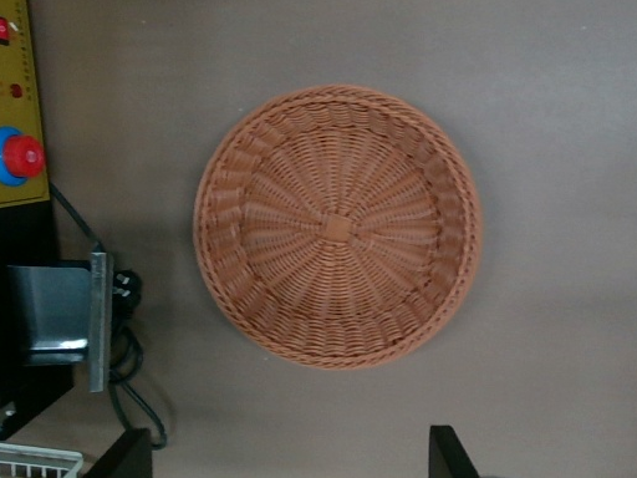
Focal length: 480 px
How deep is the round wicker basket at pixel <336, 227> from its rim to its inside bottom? 4.5 centimetres
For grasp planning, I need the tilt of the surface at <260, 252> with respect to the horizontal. 3°
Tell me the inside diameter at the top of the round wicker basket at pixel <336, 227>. 27.2 centimetres
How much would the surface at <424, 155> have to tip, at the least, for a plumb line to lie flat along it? 31°
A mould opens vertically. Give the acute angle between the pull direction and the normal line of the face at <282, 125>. 58°
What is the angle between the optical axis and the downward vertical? 13°
